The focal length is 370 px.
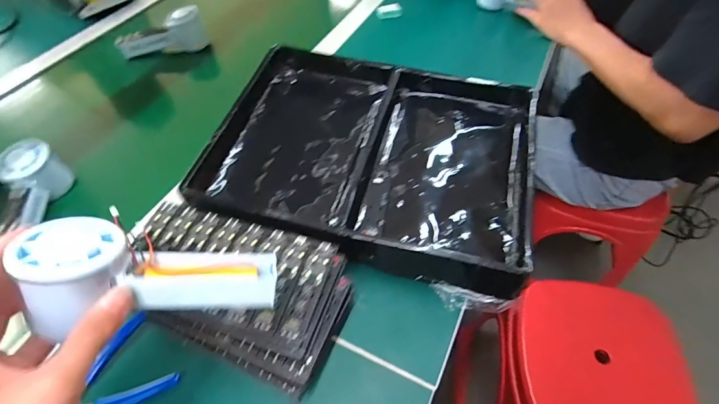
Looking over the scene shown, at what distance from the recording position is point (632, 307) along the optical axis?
618 mm

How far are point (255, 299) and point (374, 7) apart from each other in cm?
69.3

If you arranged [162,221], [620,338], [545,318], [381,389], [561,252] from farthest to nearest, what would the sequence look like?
[561,252]
[545,318]
[620,338]
[162,221]
[381,389]

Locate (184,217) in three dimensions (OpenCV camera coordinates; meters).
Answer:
(-0.182, 0.016, 0.388)

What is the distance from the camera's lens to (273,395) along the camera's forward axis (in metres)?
0.350

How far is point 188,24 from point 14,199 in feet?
1.346

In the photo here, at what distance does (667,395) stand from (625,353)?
7.9cm

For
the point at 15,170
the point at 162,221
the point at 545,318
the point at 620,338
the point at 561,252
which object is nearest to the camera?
the point at 162,221

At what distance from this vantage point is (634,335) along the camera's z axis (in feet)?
1.974

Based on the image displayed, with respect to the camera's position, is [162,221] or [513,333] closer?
[162,221]

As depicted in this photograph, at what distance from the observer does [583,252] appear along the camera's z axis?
44.94 inches

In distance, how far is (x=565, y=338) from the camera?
26.29 inches

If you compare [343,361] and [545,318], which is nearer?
[343,361]

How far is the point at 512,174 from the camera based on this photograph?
1.451ft

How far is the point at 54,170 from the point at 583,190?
90.3 centimetres

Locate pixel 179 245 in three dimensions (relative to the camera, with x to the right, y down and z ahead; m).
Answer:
(-0.177, 0.043, 0.370)

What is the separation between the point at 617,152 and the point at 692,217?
224mm

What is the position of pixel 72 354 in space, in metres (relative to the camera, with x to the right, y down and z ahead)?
(-0.154, 0.082, 0.200)

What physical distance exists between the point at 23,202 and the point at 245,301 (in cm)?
37.5

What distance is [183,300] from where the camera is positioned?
25.0 cm

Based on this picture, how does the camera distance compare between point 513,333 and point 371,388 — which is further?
point 513,333

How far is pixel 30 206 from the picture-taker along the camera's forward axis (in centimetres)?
45.3

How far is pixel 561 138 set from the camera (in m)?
0.782
